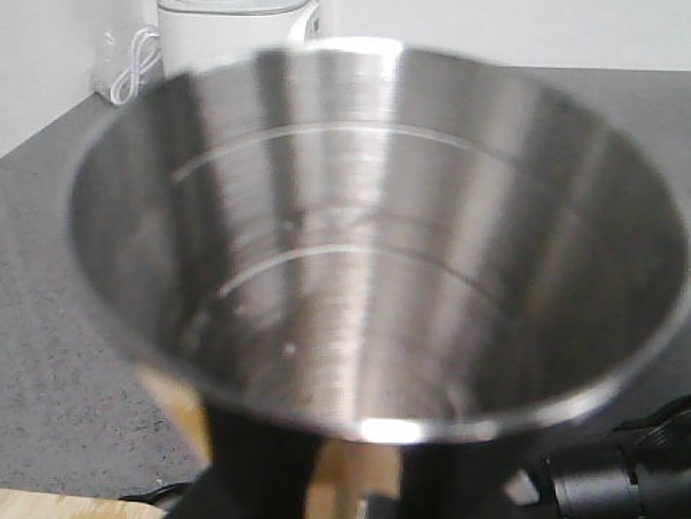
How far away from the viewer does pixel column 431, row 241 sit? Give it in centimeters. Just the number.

12.1

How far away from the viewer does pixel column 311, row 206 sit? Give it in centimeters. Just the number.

11.9

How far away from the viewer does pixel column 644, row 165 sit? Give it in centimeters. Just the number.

8.8

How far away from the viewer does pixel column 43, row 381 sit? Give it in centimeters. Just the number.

54.3

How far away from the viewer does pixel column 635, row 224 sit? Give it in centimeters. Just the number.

9.0

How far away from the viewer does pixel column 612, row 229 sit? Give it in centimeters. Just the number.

9.5

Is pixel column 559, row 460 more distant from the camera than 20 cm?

yes

